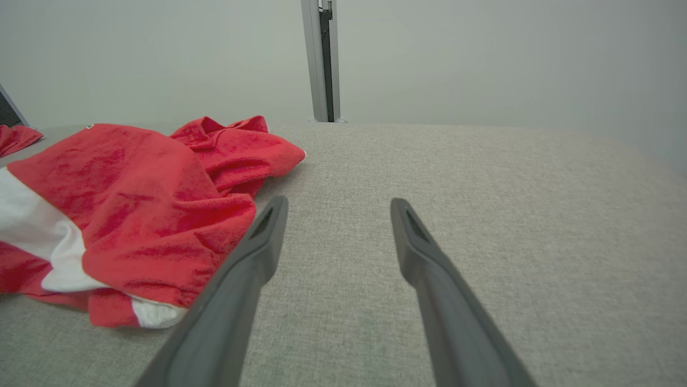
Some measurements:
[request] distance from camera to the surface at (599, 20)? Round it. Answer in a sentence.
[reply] Along the camera's viewing axis, the surface at (599, 20) is 19 inches out.
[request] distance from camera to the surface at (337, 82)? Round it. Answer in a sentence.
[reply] Along the camera's viewing axis, the surface at (337, 82) is 25 inches out.
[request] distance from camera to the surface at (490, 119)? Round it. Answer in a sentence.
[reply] Along the camera's viewing axis, the surface at (490, 119) is 25 inches out.
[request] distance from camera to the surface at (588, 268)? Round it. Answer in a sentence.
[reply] Along the camera's viewing axis, the surface at (588, 268) is 6 inches out.
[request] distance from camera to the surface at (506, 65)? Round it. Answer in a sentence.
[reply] Along the camera's viewing axis, the surface at (506, 65) is 22 inches out.
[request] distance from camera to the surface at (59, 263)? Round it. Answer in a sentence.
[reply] Along the camera's viewing axis, the surface at (59, 263) is 6 inches out.
